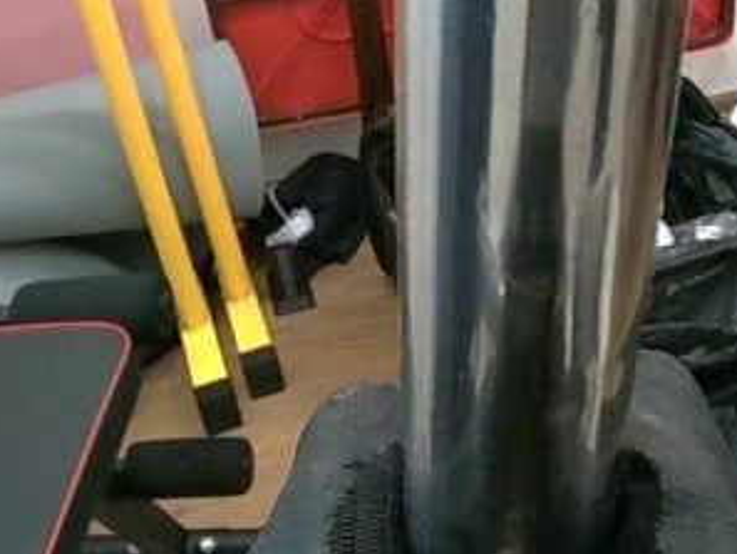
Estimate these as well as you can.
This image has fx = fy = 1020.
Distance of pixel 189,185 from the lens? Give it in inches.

55.4 inches

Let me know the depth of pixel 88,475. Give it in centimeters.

67.1 centimeters

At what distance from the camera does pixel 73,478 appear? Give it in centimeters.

66.3 centimeters

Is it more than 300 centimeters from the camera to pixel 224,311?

no

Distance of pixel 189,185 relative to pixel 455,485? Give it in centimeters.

136.7 centimeters

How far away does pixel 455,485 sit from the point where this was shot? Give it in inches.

2.8 inches

